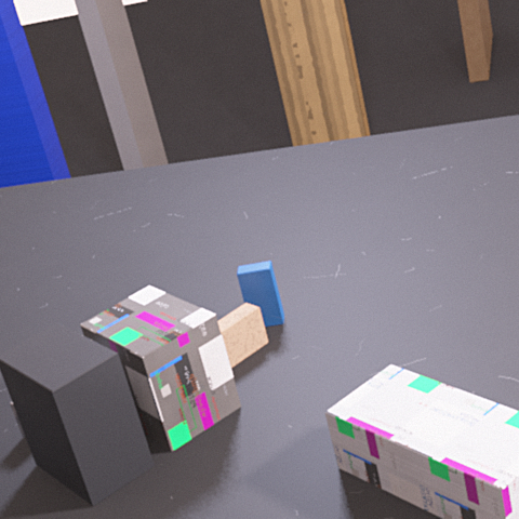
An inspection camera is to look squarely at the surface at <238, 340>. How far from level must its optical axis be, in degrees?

0 deg.

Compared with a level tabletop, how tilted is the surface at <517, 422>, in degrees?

0 deg.

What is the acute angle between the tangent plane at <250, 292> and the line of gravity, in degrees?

0 deg.

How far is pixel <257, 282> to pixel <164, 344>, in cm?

16.3 cm.

